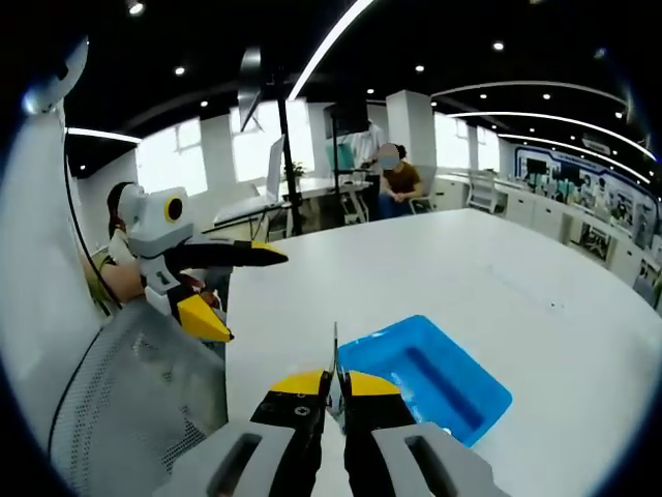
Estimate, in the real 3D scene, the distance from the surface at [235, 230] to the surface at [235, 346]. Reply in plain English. The straight-line distance between the surface at [235, 230] and the surface at [235, 346] is 379.5 centimetres.
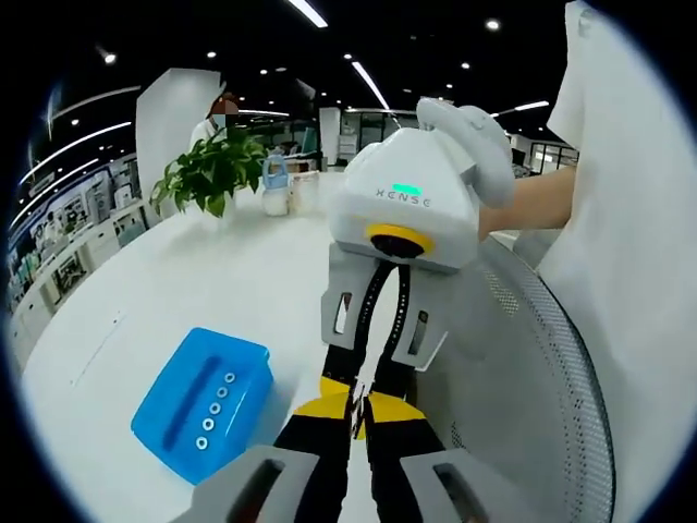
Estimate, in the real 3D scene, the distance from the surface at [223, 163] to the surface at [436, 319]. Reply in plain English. The straight-line distance between the surface at [223, 163] and the surface at [436, 319] is 64.8 centimetres.
